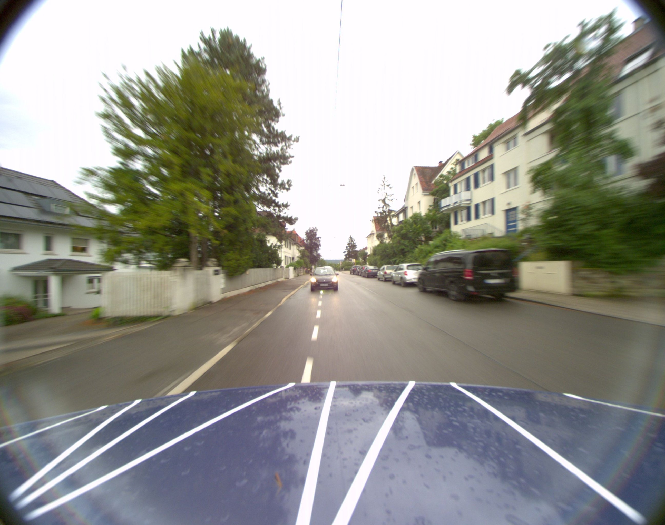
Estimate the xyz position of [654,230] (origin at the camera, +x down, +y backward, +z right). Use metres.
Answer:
(-1.21, -8.22, 11.27)

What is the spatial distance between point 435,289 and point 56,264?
23.5 m

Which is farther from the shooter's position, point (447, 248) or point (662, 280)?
point (447, 248)

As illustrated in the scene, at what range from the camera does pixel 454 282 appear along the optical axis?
863 cm

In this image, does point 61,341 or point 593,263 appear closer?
point 61,341

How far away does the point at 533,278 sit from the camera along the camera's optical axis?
993cm

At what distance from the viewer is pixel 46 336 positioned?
8415 millimetres

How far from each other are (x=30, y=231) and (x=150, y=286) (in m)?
17.2

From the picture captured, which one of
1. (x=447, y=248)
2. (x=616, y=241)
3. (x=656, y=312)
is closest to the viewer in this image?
(x=656, y=312)

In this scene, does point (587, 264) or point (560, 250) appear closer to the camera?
point (587, 264)

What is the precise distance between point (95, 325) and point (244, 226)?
6917 mm

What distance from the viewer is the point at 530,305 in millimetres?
7603

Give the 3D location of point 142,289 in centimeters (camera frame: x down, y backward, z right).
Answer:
(70, -671, -551)

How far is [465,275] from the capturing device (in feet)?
26.7

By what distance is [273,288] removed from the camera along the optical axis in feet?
50.8

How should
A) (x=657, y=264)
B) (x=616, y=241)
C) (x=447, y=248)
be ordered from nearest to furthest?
(x=657, y=264) → (x=616, y=241) → (x=447, y=248)

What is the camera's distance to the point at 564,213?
8.63 m

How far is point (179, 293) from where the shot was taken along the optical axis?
6871 millimetres

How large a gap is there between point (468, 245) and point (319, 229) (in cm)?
5733

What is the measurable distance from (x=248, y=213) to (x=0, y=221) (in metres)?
16.2

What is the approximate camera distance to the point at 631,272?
791cm

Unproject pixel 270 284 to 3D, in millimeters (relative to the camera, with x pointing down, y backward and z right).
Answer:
(1477, -17776, -4857)

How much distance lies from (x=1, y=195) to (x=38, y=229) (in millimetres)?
2867
